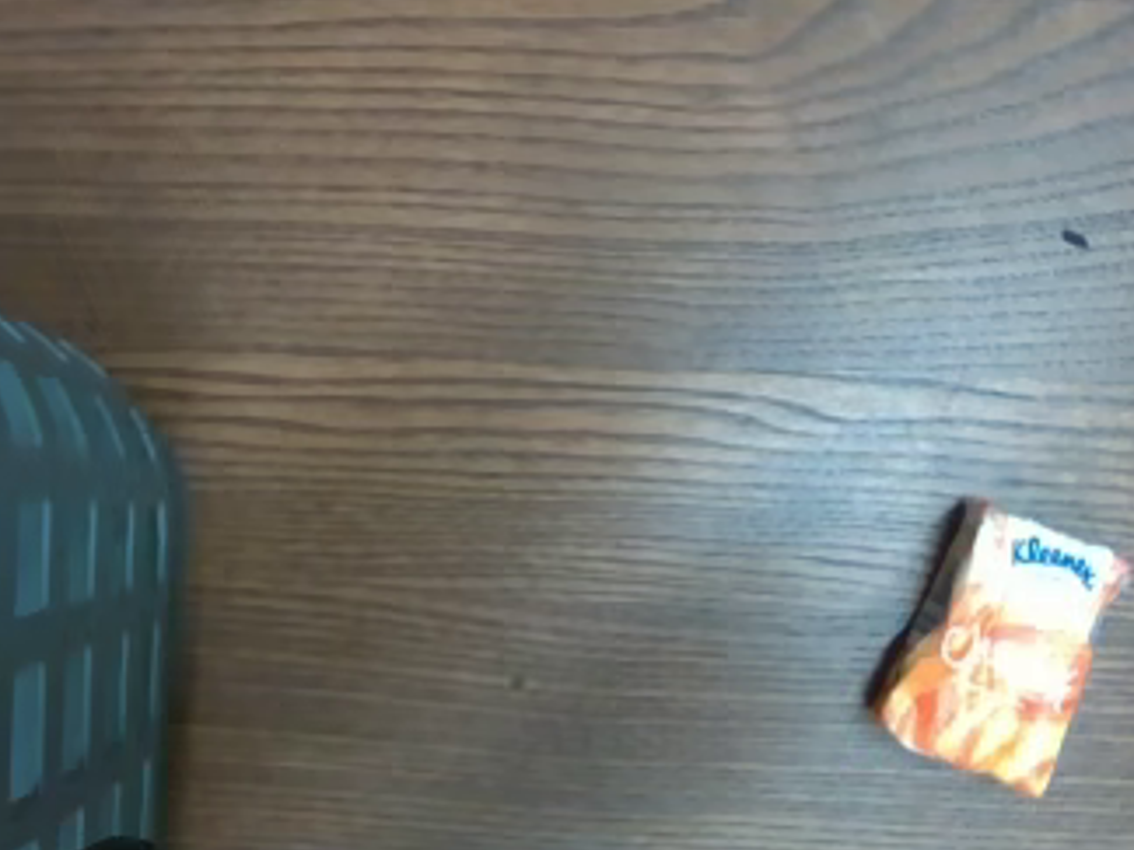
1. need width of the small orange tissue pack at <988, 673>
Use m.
0.049 m
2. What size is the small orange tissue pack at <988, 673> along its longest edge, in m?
0.072 m
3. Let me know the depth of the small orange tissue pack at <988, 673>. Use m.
0.324 m
